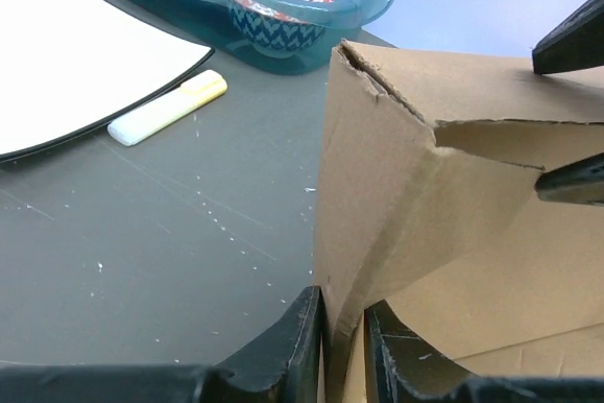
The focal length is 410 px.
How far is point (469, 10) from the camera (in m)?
0.533
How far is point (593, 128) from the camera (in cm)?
10.4
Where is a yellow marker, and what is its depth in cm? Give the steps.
Position in the image: (147, 119)
Edge pixels: (161, 96), (175, 121)
Apparent span = sqrt((175 - 161)^2 + (121 - 96)^2) = 29 px
True span ≈ 2.3 cm
Depth = focal length * true span / apparent span = 410 * 2.3 / 29 = 32.5 cm
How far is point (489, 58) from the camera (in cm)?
13.6
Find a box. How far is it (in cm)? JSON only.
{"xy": [517, 283], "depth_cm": 22.6}
